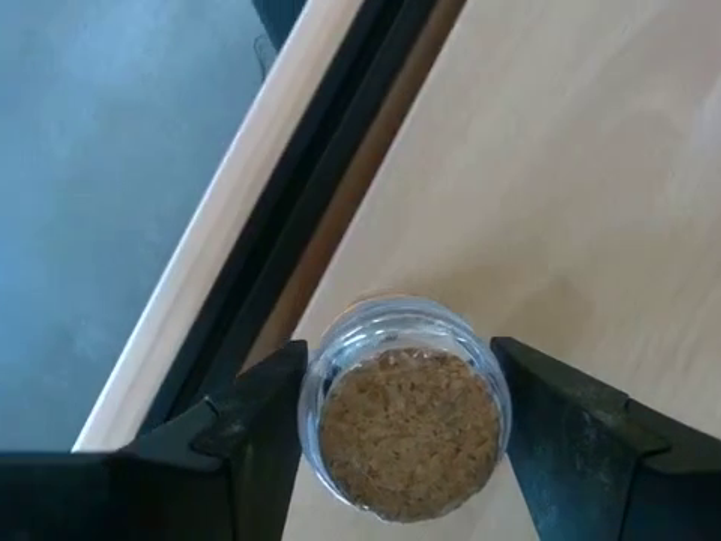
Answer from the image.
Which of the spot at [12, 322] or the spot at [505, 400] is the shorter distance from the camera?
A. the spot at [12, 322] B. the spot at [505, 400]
B.

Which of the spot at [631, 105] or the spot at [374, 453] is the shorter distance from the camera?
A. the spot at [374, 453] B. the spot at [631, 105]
A.

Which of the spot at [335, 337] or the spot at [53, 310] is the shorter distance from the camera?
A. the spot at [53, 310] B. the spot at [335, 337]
B.

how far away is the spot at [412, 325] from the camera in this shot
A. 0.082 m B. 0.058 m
A.

